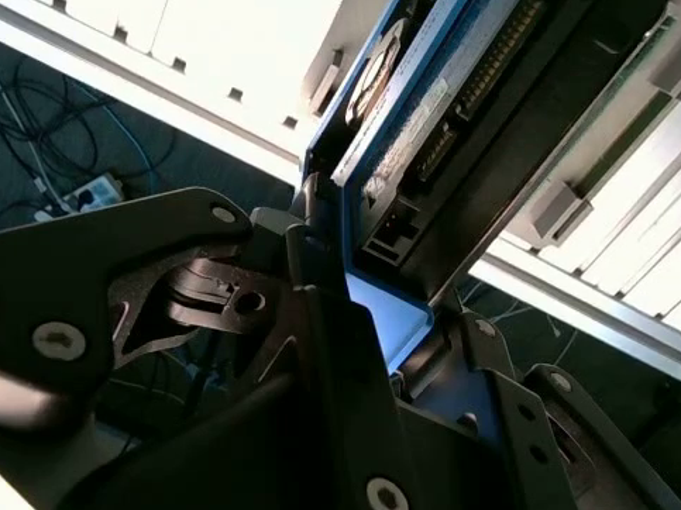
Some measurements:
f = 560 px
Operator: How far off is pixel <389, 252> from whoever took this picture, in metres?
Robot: 0.135 metres
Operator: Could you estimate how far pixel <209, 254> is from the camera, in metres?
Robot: 0.102 metres
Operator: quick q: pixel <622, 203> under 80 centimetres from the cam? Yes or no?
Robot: yes
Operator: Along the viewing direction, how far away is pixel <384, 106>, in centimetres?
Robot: 15.7 centimetres
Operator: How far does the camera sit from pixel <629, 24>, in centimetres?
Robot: 10.7 centimetres
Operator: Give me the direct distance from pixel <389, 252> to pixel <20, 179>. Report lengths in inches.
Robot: 57.5 inches
